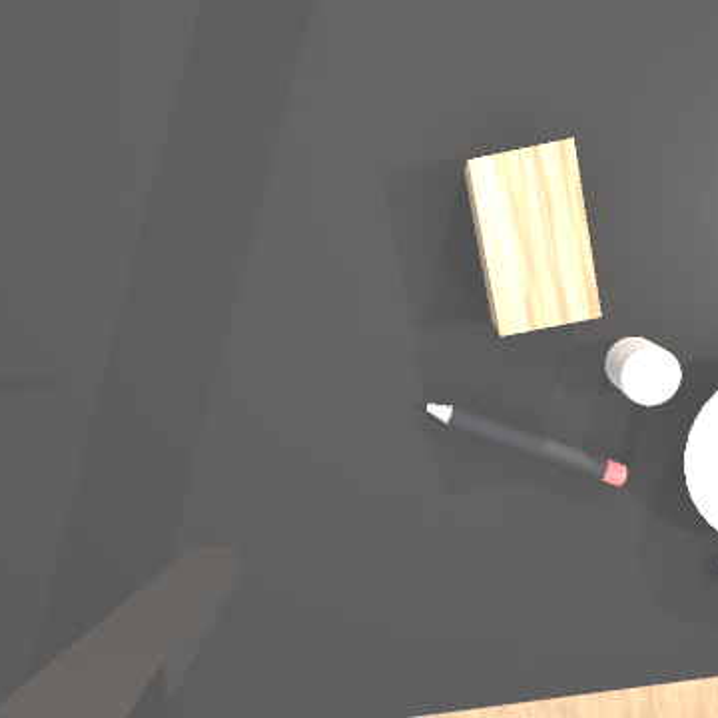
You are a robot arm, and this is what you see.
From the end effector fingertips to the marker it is 10.8 inches.
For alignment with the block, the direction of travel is right.
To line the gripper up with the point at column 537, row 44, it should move 1.7 inches to the right and 5.6 inches up.
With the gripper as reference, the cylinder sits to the right.
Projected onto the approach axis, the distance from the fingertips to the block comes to 8.7 inches.
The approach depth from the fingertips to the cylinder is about 9.4 inches.
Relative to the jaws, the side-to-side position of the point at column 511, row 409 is 1.3 inches to the right.
